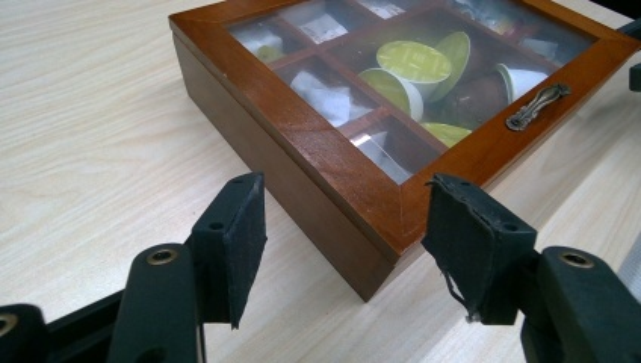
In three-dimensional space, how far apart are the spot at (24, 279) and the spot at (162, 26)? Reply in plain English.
I'd say 23.3 cm.
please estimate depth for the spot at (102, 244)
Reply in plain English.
Close to 17.1 cm.
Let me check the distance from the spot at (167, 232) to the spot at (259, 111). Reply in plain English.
I get 8.5 cm.
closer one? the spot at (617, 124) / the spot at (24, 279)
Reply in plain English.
The spot at (24, 279) sits closer.
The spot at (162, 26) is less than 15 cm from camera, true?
No.
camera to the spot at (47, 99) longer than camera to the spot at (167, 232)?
Yes.
